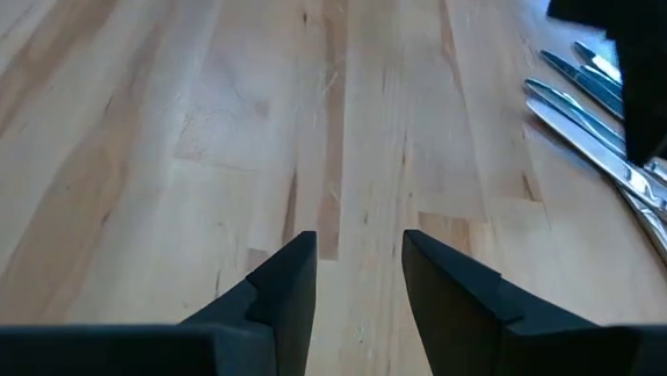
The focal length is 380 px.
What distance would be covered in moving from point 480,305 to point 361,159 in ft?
0.510

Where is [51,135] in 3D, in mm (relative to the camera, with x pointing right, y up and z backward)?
(-134, 25, -175)

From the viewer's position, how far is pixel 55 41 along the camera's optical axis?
20.3 cm

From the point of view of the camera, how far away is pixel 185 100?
205mm

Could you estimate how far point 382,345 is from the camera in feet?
0.545

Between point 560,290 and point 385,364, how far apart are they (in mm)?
112

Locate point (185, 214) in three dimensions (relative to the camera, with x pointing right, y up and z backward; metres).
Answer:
(-0.069, -0.012, -0.173)

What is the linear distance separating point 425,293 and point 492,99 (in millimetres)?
227

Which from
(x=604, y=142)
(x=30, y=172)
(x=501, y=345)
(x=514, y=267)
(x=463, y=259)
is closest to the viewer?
(x=501, y=345)

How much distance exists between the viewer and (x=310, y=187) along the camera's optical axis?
0.198 meters

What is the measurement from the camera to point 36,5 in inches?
8.37

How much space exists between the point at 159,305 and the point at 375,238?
0.103 m

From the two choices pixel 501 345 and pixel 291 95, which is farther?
pixel 291 95

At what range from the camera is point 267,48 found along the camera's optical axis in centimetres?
24.2

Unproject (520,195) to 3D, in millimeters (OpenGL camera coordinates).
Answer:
(115, -5, -232)

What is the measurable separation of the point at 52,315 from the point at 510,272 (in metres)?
0.211

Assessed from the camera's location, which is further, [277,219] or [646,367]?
[277,219]

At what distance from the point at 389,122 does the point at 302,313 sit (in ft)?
0.588

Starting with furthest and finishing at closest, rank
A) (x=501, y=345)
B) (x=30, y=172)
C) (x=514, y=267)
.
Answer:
1. (x=514, y=267)
2. (x=30, y=172)
3. (x=501, y=345)

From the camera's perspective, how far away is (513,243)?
8.39 inches

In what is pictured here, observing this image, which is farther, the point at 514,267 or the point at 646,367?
the point at 514,267

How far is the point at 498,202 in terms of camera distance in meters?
0.225

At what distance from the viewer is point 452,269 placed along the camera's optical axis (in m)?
0.078
